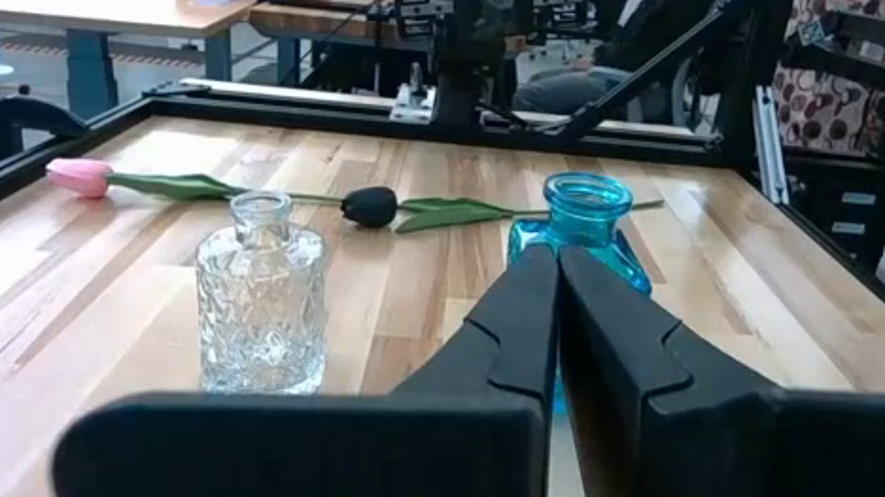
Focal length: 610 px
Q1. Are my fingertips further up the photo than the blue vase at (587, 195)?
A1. No.

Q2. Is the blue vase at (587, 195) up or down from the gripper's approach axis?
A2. Move the gripper down.

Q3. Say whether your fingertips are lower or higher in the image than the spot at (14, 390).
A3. The fingertips are higher in the image.

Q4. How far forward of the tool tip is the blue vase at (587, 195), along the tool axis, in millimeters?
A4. The blue vase at (587, 195): 188 millimeters.

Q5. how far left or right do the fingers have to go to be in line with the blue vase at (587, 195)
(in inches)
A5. For the blue vase at (587, 195): 1.2 inches right.

